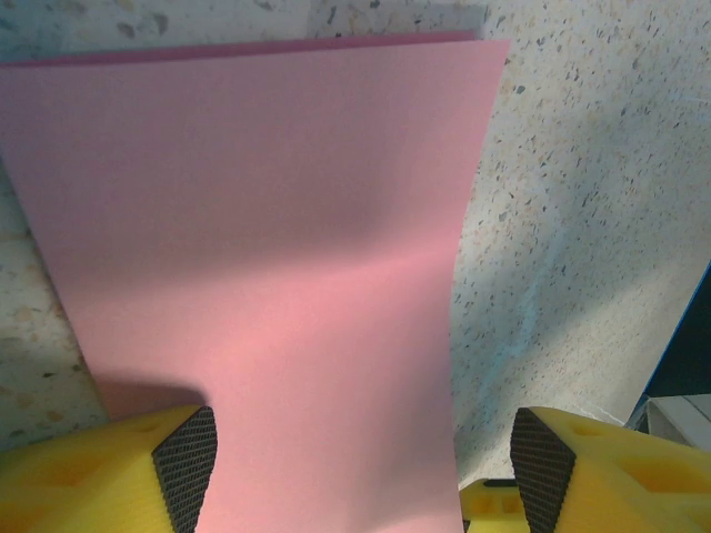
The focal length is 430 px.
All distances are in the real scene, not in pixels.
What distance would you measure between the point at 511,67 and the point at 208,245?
0.090 metres

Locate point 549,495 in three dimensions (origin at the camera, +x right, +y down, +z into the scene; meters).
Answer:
(0.034, 0.041, 0.076)

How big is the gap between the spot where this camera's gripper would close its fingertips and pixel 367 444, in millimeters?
56

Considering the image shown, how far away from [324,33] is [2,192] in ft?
0.180

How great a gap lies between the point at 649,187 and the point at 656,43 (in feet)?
0.287

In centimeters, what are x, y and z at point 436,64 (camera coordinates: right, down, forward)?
(1.8, -4.5, 9.5)

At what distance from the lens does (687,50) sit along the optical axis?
18.4 cm

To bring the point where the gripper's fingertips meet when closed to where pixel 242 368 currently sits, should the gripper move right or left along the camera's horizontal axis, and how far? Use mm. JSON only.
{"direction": "left", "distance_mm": 26}

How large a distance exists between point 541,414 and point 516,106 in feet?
0.274

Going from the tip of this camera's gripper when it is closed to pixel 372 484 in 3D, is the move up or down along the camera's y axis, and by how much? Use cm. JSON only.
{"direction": "down", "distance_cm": 4.5}

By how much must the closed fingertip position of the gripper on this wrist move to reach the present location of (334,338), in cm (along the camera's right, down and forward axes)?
(-0.7, -1.6, 1.8)

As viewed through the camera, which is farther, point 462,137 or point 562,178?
point 562,178

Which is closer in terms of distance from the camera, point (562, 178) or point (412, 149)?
point (412, 149)

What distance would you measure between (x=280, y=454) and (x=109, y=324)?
6.3 cm

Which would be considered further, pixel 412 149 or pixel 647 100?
pixel 647 100

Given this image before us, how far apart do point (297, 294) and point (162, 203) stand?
0.121ft

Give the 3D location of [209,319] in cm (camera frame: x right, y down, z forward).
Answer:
(-2.8, 1.0, 8.4)

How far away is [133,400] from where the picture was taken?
80mm

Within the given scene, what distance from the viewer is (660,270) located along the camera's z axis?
1.064ft

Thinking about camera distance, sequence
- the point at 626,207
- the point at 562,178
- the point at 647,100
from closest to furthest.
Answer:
the point at 562,178, the point at 647,100, the point at 626,207

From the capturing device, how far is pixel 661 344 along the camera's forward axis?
48.0 cm

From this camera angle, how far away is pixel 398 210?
0.108 metres

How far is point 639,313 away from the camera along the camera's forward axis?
33.6 centimetres

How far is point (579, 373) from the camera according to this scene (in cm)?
28.8

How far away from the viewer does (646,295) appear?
0.326 meters

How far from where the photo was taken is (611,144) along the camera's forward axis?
17.3 cm

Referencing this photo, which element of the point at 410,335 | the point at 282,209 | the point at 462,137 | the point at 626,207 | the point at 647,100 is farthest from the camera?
the point at 626,207
